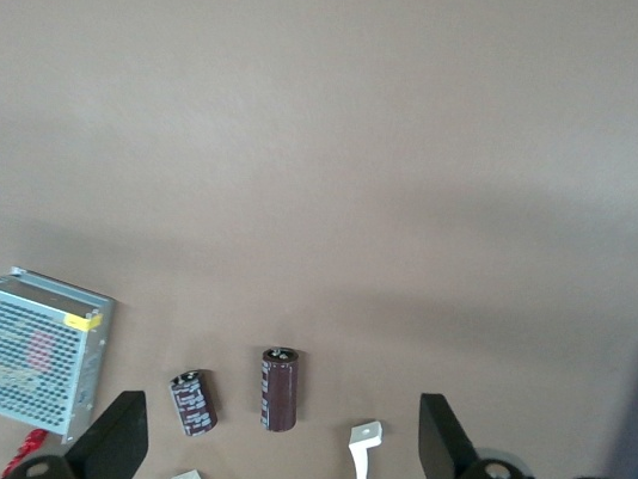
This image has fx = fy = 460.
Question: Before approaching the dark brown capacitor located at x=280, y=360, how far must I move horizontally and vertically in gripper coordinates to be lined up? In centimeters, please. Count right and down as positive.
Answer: (-1.6, 5.0)

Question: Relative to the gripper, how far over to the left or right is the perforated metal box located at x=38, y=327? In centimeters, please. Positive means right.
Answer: -21.2

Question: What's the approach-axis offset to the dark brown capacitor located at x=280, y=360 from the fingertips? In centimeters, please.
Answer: 20.5

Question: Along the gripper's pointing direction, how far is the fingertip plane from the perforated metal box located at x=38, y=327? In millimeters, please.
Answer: 207

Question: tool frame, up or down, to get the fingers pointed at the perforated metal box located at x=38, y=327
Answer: down

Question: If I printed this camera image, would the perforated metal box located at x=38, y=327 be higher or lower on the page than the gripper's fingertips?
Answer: higher

